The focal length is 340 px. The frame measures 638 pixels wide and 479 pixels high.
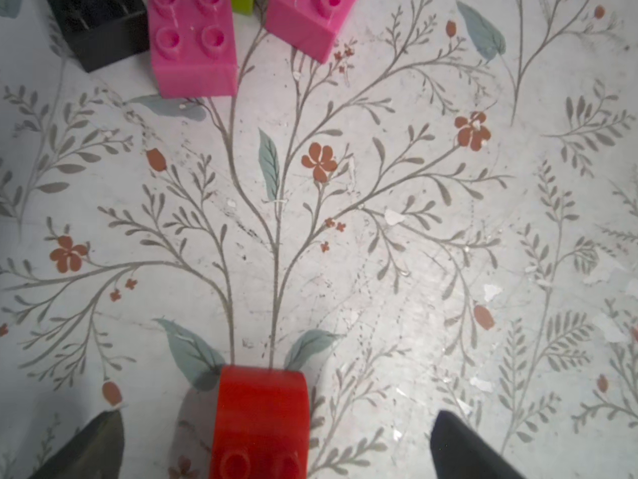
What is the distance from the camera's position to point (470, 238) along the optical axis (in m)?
0.162

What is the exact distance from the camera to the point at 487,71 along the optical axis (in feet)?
0.582

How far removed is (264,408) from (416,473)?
2.84 inches

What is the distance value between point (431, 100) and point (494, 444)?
0.141 metres

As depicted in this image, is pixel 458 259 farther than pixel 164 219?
Yes

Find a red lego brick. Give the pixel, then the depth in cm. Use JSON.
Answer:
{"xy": [258, 453], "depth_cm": 10.6}

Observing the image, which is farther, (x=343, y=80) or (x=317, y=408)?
(x=343, y=80)

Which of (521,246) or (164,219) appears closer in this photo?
(164,219)

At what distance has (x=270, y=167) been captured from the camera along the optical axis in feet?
0.467

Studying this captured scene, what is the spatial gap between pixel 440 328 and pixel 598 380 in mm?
76

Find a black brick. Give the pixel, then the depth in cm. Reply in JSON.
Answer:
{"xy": [92, 4], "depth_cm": 11.4}

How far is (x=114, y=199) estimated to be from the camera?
0.124 metres

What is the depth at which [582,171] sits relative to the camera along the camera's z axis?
182 millimetres

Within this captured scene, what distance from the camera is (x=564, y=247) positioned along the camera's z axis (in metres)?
0.173

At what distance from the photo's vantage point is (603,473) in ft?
0.529

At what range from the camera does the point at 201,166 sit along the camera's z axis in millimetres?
135

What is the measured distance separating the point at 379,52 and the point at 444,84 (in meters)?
0.034

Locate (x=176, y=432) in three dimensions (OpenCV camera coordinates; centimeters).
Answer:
(-5.3, 6.7, 11.9)

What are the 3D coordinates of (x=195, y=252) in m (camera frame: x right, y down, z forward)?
(-0.050, 0.005, 0.129)
